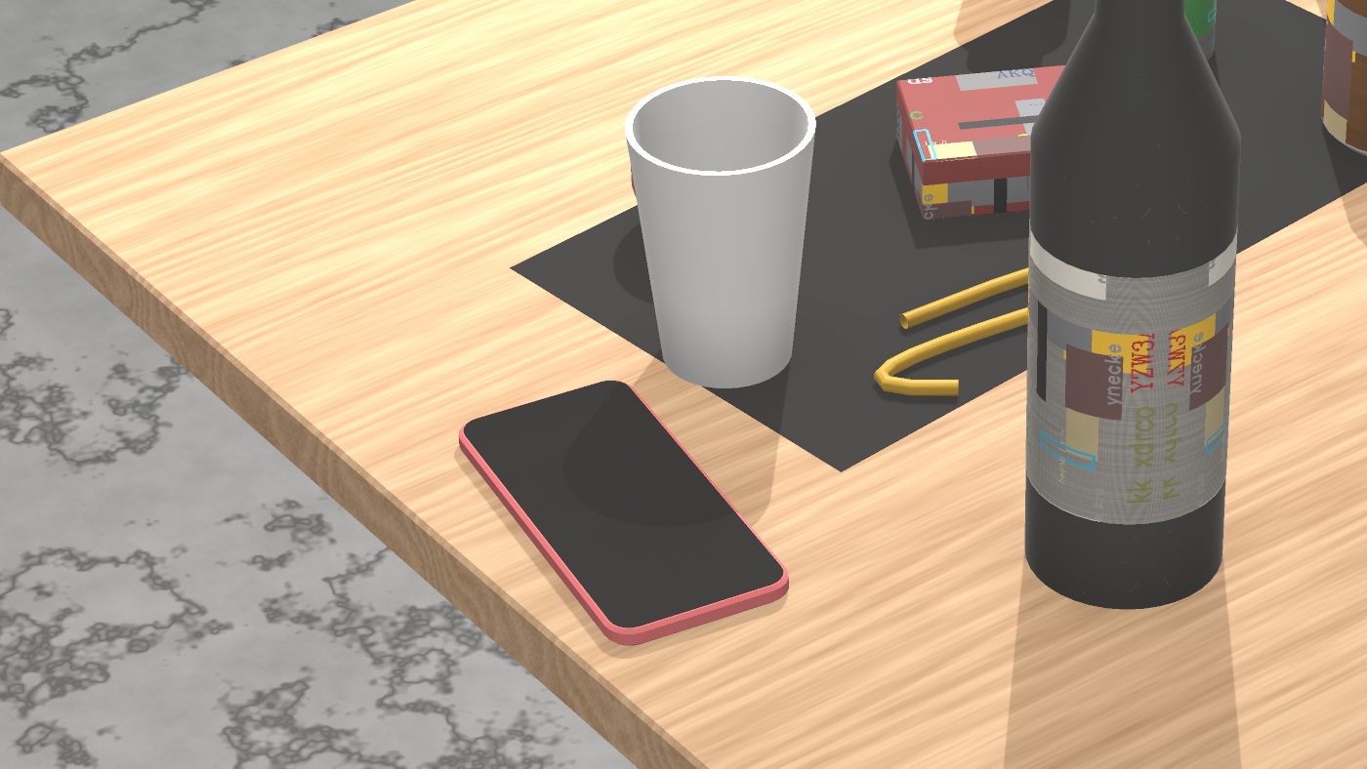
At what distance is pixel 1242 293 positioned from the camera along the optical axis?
1895mm

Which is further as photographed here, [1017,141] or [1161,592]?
[1017,141]

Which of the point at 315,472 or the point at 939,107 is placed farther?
the point at 939,107

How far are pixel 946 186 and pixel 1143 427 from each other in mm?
292

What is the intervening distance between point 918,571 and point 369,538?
1.13 metres

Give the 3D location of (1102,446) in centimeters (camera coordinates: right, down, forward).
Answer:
(15.5, 2.3, 167.8)

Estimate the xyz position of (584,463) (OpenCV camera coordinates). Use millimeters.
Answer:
(-39, 31, 1795)

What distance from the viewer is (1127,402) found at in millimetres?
1665

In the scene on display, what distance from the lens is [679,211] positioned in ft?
5.89

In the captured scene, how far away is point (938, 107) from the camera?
1.97 metres

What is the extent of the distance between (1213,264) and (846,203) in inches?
13.47

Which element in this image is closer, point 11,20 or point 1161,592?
point 1161,592

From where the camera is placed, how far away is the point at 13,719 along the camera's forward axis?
2.69 metres

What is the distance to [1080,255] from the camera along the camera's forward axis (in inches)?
64.43

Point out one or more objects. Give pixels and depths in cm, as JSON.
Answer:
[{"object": "box", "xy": [971, 139], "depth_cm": 194.5}]

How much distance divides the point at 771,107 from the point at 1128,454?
246 mm

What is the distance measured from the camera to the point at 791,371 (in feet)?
6.09

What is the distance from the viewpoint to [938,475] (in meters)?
1.79
